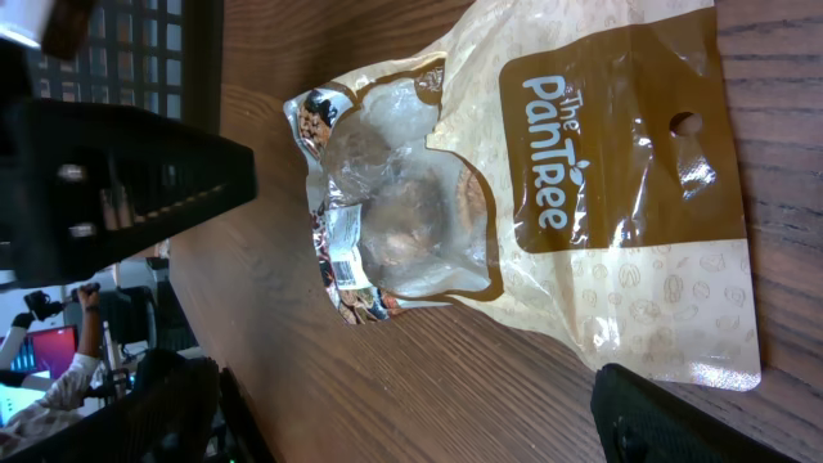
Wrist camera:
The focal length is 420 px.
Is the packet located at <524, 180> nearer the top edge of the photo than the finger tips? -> yes
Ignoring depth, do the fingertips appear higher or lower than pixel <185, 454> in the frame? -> higher
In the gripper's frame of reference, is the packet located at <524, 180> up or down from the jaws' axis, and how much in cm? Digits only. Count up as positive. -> 2.5
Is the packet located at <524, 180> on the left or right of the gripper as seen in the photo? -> right
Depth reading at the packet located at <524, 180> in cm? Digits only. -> 14.9
